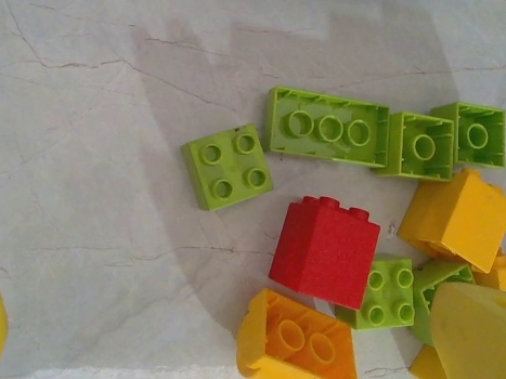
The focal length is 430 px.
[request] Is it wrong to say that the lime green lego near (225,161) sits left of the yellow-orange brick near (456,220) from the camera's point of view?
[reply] No
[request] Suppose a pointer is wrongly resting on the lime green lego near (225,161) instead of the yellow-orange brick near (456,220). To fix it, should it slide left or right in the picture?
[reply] Right
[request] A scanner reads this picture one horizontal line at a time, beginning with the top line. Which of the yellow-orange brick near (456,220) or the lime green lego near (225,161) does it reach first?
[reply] The lime green lego
